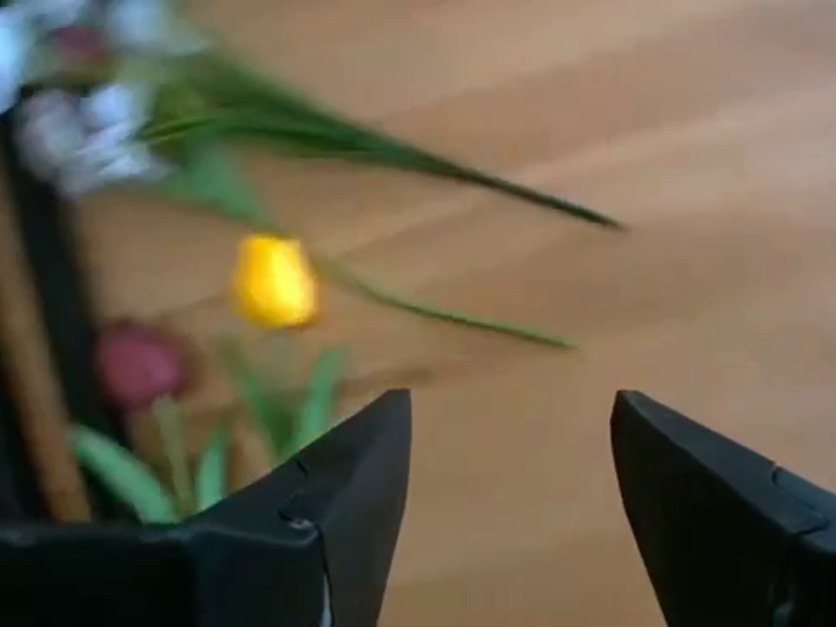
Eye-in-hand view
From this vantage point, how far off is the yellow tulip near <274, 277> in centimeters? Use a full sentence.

The range from the camera to the yellow tulip near <274, 277> is 29.2 cm.

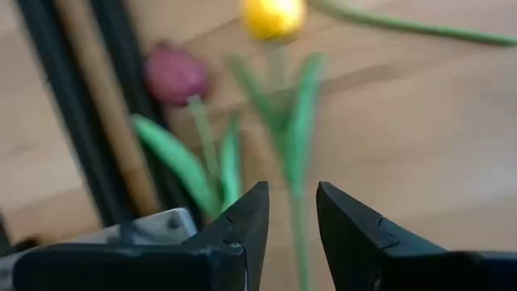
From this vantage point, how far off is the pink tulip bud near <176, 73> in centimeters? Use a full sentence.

The range from the camera to the pink tulip bud near <176, 73> is 20.2 cm.

